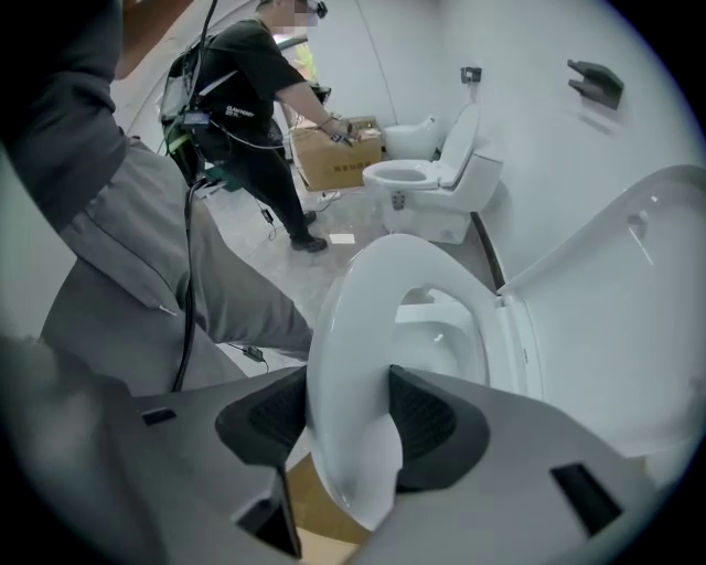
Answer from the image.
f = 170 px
- How distant is point (441, 246) from the cardboard box @ (335, 153)?
- About 1292 millimetres
- Estimate depth: point (339, 266).
- About 1105 millimetres
- What is the distance between point (470, 191) and point (445, 164), measured point to point?
- About 253 millimetres
- Where in the image do you see a spare toilet, and how far from the camera (in mm)?
- (424, 177), 837 millimetres
